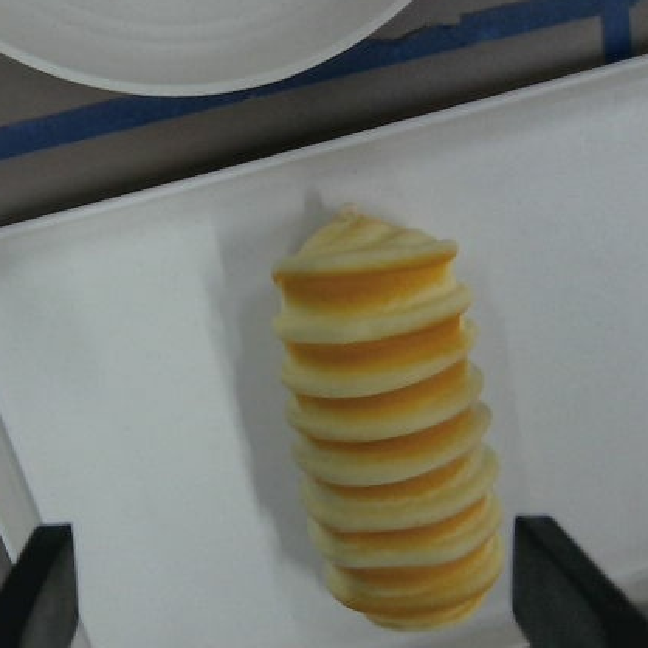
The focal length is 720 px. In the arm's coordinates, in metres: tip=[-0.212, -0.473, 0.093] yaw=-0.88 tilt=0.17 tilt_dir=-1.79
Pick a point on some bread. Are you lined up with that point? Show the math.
Bread: pixel (388, 416)
Going straight down, the gripper lands at: (240, 371)
Error right in the image ≈ 0.039 m
Error up in the image ≈ 0.002 m
Image right, in the arm's axes = (cos(yaw), sin(yaw)) = (cos(-0.88), sin(-0.88)) = (0.637, -0.771)
Image up, in the arm's axes = (-sin(yaw), cos(yaw)) = (0.771, 0.637)
Move = error right × image right + error up × image up = 0.039 × (0.637, -0.771) + 0.002 × (0.771, 0.637) = (0.026, -0.029) m
Goal = tip + move = (-0.212, -0.473) + (0.026, -0.029) = (-0.186, -0.502) m
Length of the move = √(0.026² + (-0.029)²) = 0.039 m
Lined up (within 0.02 m)? 0.039 ≥ 0.02, so no
